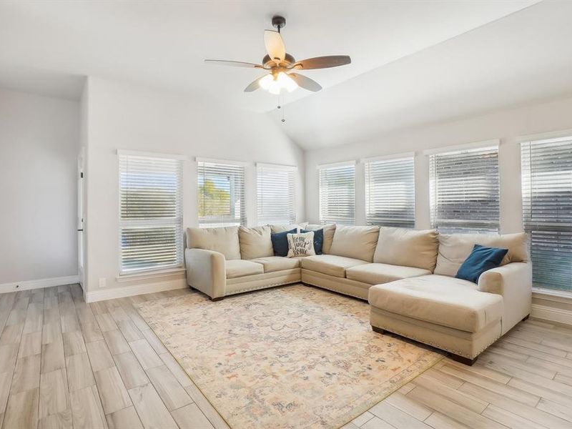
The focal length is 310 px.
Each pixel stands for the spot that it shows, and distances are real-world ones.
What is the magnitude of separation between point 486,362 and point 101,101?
5.16m

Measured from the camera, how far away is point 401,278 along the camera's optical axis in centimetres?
351

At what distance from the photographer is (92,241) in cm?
424

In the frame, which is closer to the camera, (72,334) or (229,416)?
(229,416)

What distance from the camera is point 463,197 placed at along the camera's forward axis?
13.5 feet

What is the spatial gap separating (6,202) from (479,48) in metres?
6.47

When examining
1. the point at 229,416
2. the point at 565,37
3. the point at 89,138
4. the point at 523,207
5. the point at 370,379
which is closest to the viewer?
the point at 229,416

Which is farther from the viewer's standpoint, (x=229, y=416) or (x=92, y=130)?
(x=92, y=130)

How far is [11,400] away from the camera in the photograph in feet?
6.76

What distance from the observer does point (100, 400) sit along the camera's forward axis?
2.04 metres

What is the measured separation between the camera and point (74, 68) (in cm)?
395

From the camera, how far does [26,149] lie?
16.1 ft

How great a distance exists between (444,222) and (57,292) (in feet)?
18.5

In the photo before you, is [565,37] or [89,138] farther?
[89,138]

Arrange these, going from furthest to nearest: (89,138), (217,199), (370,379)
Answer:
(217,199), (89,138), (370,379)

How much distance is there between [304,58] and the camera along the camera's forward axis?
3525 millimetres

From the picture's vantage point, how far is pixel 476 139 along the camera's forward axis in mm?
3948

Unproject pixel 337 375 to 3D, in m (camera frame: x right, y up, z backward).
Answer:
(0.38, -1.17, -2.27)

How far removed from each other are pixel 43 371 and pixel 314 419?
6.83 ft

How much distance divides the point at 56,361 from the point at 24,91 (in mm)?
4265

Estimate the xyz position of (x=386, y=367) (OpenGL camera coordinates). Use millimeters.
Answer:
(766, -1159, -2349)

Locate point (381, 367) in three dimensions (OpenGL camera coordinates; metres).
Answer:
(0.73, -1.16, -2.34)

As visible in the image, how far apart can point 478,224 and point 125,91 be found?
200 inches
